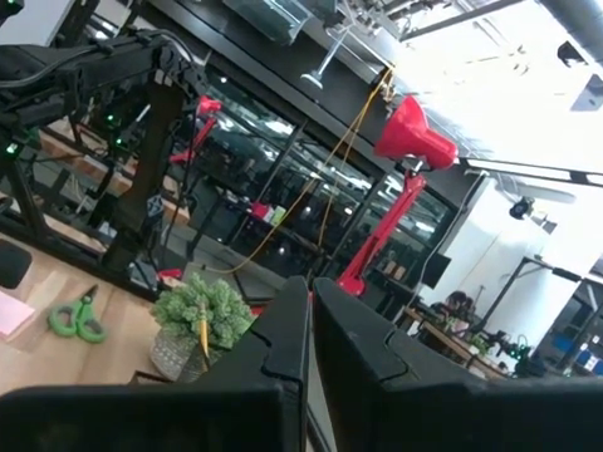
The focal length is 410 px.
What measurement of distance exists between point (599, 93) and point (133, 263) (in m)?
3.51

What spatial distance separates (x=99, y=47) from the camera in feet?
1.42

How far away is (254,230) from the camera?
4.61 metres

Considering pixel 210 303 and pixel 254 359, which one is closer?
pixel 254 359

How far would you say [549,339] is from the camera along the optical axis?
168.46 inches

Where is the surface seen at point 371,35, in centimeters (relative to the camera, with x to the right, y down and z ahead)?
(68.9, -189.2, 410.9)

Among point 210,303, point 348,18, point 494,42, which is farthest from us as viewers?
point 348,18

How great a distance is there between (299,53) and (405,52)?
3.617 ft

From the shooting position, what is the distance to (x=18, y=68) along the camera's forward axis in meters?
0.36

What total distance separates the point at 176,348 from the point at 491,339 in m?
3.78

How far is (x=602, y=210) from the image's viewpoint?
448.7 centimetres

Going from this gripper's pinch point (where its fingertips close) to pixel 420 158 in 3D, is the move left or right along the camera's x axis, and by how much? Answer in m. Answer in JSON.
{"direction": "right", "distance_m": 0.221}

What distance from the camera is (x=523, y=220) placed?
4.85 metres

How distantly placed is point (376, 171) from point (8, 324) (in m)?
4.58

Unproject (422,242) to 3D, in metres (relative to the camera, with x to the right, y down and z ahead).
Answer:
(1.442, 0.203, 5.001)

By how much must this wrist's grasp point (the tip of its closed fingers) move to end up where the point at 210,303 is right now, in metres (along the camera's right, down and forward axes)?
(-0.130, 0.088, 0.450)

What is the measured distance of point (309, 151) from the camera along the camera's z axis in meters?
4.59

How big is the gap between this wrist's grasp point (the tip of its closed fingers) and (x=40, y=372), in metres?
0.45

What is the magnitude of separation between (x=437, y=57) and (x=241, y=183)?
7.577 ft

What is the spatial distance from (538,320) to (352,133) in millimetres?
2766

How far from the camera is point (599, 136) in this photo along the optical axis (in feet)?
11.86

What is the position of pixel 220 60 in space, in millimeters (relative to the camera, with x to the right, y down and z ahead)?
(-852, -1730, 4250)

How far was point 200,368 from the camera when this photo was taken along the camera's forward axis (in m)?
0.45

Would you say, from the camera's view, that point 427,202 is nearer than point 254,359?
No

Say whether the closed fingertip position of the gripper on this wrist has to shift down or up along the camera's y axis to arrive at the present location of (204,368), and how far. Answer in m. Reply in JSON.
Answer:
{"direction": "down", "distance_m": 0.141}

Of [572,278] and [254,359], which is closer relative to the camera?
[254,359]

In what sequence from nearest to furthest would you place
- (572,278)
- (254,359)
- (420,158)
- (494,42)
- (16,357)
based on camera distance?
1. (254,359)
2. (16,357)
3. (420,158)
4. (494,42)
5. (572,278)
